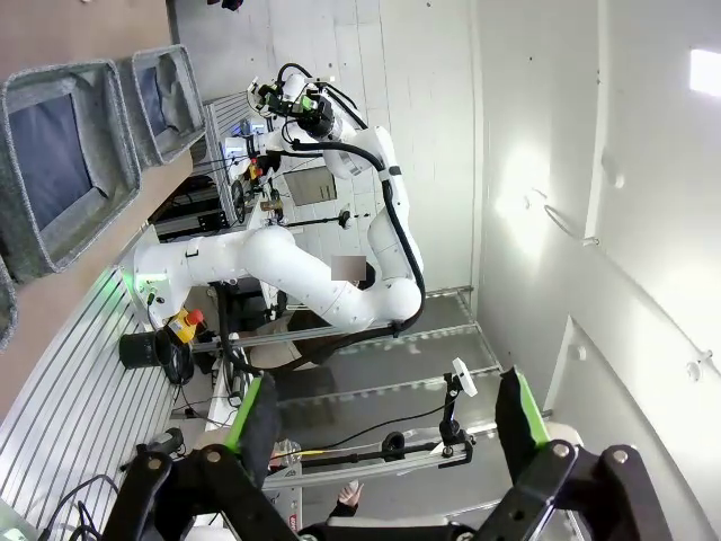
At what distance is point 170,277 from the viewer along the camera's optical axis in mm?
897

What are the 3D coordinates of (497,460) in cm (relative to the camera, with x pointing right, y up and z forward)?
(102.5, -140.7, 280.1)

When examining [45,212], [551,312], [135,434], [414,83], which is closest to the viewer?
[45,212]

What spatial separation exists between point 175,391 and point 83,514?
0.55 m

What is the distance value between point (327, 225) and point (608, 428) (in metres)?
3.11

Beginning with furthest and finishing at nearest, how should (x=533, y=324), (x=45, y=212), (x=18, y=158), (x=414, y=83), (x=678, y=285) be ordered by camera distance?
(x=414, y=83) → (x=533, y=324) → (x=678, y=285) → (x=45, y=212) → (x=18, y=158)

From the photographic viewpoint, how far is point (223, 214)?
80.50 inches

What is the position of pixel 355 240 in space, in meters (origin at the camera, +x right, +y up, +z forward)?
(-0.082, 0.368, 4.189)

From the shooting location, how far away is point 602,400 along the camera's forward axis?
2.29 metres

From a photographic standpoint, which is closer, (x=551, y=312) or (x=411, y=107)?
(x=551, y=312)

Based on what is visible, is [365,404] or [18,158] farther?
[365,404]

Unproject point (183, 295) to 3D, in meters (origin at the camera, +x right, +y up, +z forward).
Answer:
(-0.449, -0.048, 0.951)

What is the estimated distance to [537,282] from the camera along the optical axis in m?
3.08

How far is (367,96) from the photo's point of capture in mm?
3650

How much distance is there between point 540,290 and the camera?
9.967ft

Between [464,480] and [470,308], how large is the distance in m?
2.16

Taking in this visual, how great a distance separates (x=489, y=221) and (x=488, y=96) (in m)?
1.24

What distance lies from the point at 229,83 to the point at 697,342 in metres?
4.07

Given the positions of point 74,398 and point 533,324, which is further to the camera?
point 533,324

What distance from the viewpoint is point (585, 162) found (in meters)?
2.23

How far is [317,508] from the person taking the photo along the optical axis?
2.42m

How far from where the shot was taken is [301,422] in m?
3.21

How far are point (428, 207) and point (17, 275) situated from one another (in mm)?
4044
